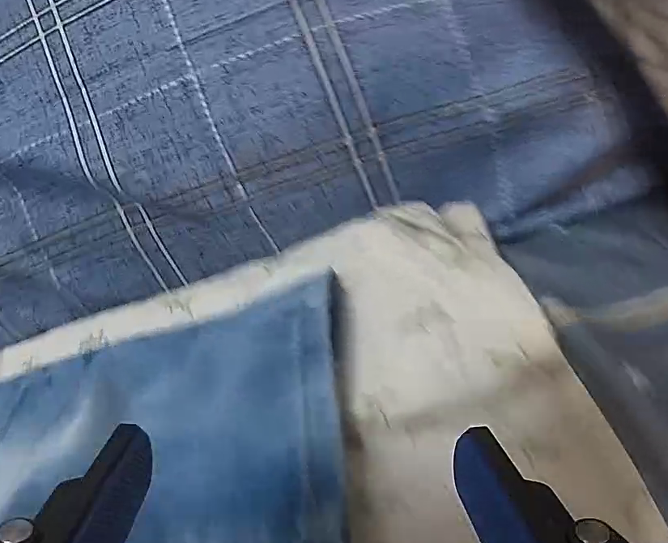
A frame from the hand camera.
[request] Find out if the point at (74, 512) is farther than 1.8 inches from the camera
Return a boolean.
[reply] true
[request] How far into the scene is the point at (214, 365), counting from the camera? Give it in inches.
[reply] It's about 9.6 inches away.
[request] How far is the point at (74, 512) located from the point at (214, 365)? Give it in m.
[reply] About 0.175 metres.
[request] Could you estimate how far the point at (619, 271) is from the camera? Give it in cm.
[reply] Close to 26.5 centimetres.
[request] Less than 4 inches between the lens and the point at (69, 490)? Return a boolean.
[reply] true
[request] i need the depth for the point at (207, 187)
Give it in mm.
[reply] Looks like 303 millimetres.
